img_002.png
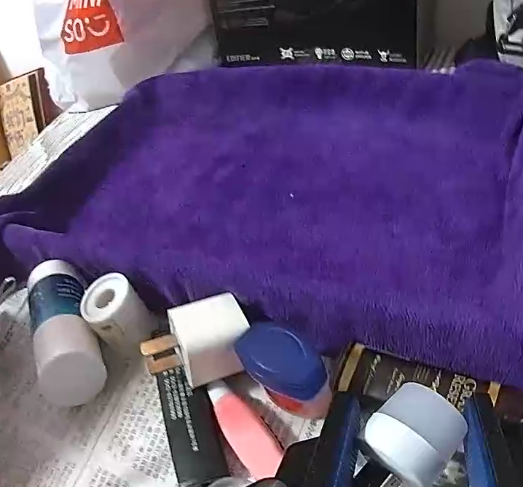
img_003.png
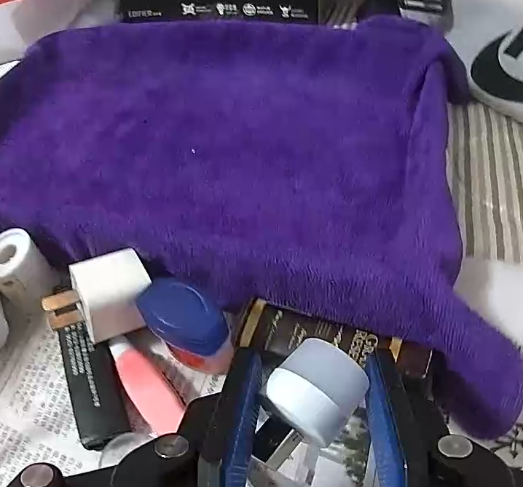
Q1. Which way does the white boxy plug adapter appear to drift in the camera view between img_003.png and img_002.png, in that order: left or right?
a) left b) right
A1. b)

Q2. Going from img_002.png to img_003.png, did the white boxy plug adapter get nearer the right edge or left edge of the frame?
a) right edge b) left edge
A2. b)

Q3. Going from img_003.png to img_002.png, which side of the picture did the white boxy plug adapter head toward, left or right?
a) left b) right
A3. b)

